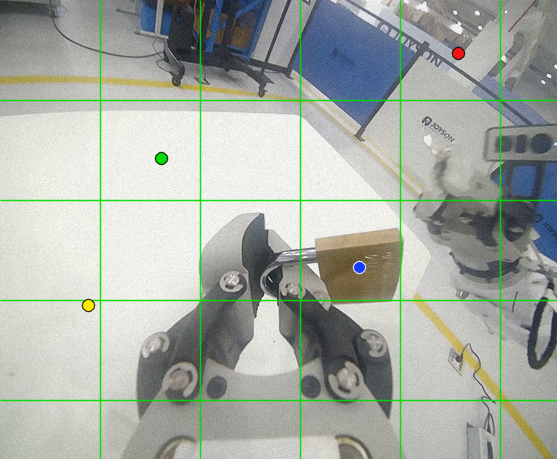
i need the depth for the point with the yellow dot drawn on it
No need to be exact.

The depth is 205mm.

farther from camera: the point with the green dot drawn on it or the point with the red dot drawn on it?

Looks like the point with the red dot drawn on it.

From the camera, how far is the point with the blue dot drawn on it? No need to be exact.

Estimated at 108mm.

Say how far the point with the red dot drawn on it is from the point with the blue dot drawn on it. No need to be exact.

Somewhere around 4788mm.

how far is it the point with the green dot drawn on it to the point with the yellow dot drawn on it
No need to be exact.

Estimated: 245mm.

